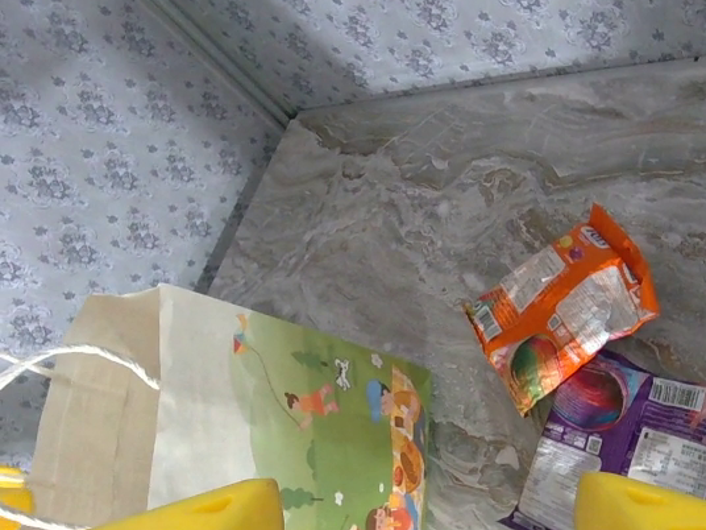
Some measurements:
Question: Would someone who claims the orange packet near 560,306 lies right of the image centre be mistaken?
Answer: no

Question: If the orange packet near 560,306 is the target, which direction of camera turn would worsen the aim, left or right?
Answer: left

